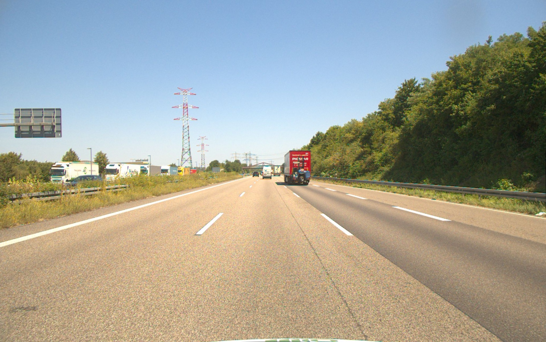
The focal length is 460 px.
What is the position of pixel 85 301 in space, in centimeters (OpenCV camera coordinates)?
(-226, 149, 541)

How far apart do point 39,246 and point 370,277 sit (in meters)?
6.80

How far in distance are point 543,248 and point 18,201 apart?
14975 millimetres

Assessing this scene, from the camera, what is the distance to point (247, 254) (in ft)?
28.1

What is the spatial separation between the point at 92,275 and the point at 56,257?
1.81 metres

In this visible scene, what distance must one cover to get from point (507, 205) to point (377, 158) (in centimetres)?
3725

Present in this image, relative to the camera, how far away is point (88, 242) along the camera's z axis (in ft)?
32.8

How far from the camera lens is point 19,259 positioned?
8.00 metres

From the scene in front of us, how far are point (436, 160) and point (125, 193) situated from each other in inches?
1044

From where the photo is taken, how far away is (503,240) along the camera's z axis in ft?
33.9

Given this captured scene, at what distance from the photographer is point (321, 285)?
20.2 ft

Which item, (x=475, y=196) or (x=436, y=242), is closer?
(x=436, y=242)

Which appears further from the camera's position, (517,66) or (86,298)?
(517,66)

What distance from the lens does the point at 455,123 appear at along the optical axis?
37.0 m

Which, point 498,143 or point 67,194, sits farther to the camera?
point 498,143

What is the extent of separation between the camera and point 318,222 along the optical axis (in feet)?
46.0

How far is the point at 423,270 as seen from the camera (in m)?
7.23

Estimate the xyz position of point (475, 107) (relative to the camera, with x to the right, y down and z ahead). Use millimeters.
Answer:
(13071, -3805, 30393)

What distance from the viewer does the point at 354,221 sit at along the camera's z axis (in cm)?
1442

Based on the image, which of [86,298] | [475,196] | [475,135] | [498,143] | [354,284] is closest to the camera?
[86,298]

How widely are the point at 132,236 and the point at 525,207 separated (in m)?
14.9

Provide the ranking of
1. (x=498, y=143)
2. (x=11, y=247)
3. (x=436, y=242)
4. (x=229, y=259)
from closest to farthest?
(x=229, y=259) < (x=11, y=247) < (x=436, y=242) < (x=498, y=143)

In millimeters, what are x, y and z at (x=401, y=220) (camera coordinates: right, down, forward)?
(3961, 1583, 14672)
